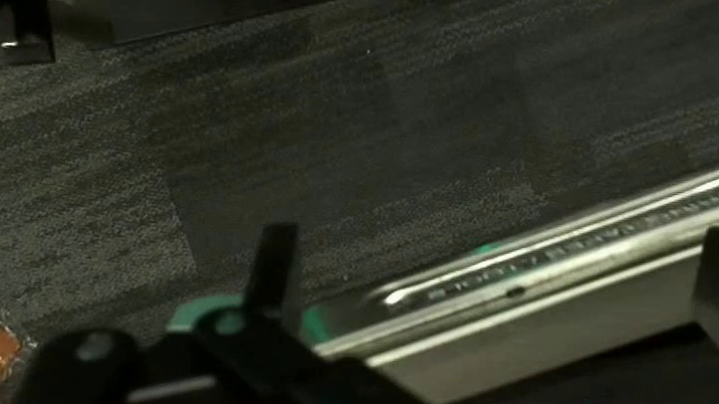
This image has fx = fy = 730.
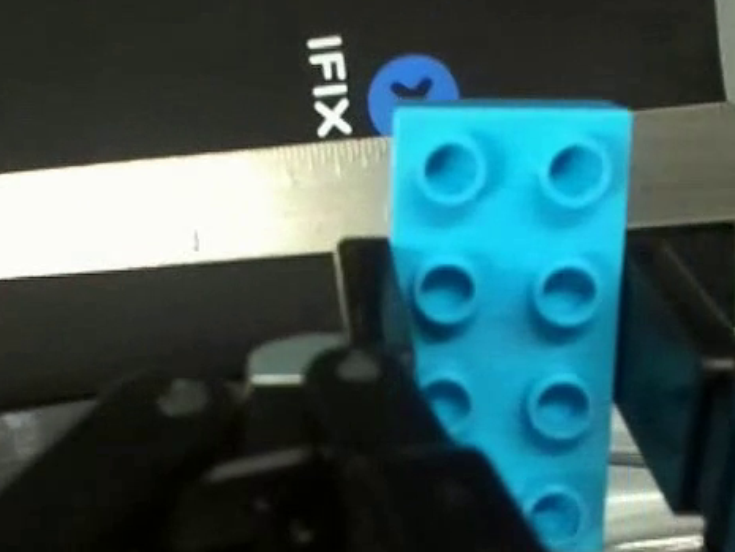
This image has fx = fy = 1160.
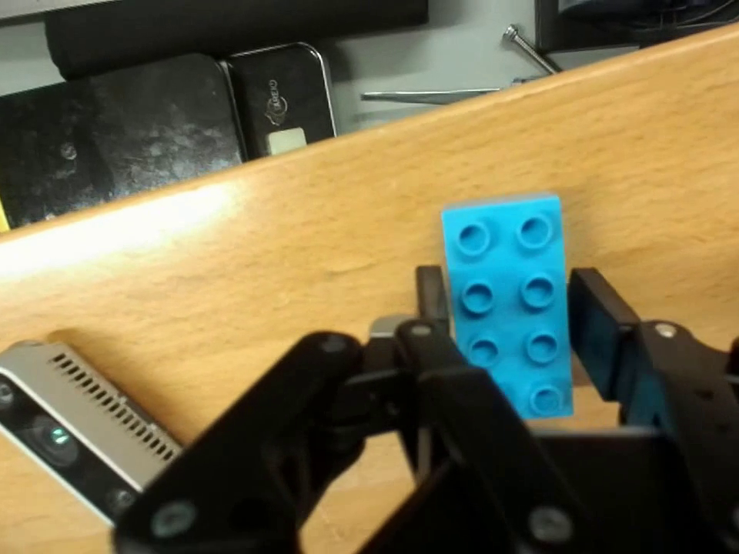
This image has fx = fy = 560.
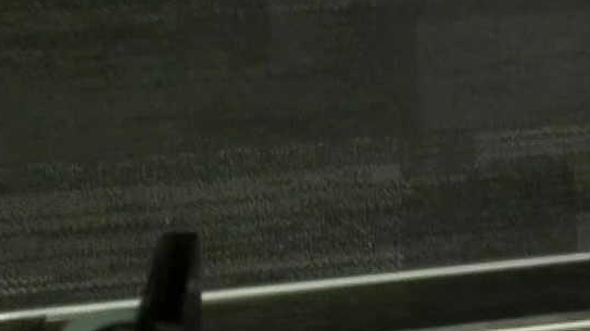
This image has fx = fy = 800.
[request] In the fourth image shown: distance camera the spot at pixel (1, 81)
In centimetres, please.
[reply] 94.9 centimetres
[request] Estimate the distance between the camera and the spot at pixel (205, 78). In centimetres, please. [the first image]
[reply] 101.2 centimetres
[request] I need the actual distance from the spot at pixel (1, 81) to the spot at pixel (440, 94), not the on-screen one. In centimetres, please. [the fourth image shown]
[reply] 52.8 centimetres
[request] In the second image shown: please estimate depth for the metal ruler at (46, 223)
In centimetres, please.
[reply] 25.6 centimetres
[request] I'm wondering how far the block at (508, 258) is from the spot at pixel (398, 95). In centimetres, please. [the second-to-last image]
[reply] 20.6 centimetres
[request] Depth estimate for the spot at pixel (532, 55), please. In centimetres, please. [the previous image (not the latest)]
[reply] 31.8 centimetres
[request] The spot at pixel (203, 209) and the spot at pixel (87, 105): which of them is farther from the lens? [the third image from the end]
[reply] the spot at pixel (87, 105)
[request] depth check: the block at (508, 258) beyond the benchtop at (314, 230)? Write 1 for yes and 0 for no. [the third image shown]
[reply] 0
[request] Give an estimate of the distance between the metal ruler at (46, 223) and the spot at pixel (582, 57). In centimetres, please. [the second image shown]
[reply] 13.2 centimetres
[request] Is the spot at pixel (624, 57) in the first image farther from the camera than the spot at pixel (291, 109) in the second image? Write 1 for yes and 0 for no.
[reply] 1
